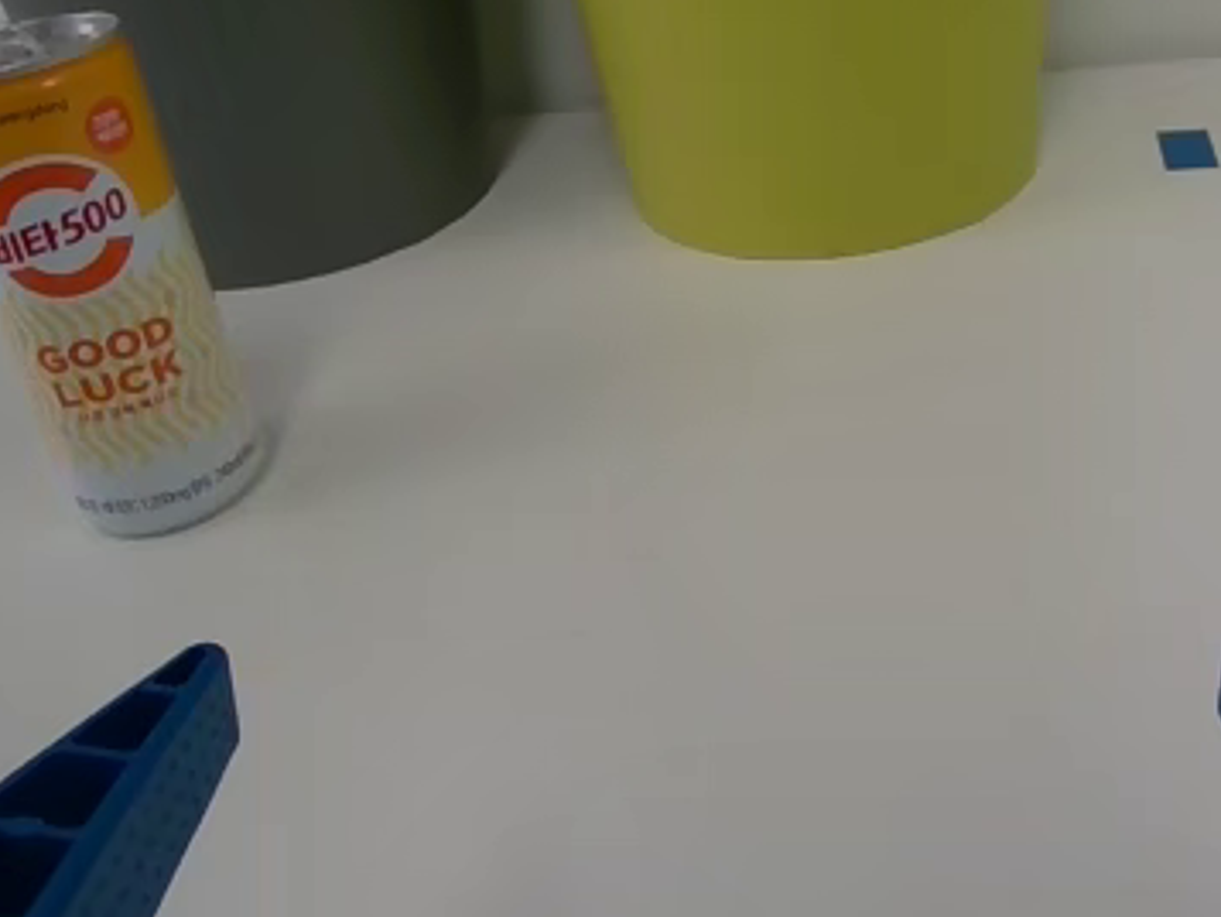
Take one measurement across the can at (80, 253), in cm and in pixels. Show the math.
Physical span ≈ 14.0 cm
Opposite edges: (1, 25), (177, 529)
Apparent span = √((177 − 1)² + (529 − 25)²) = 534 px
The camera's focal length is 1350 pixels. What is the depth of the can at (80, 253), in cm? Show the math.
Depth = focal length × physical span / apparent span = 1350 × 14.0 / 534 = 35.4 cm
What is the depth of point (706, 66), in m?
0.441
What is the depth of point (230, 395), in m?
0.371
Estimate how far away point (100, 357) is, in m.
0.340
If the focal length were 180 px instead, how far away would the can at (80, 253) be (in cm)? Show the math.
Depth = focal length × physical span / apparent span = 180 × 14.0 / 534 = 4.7 cm
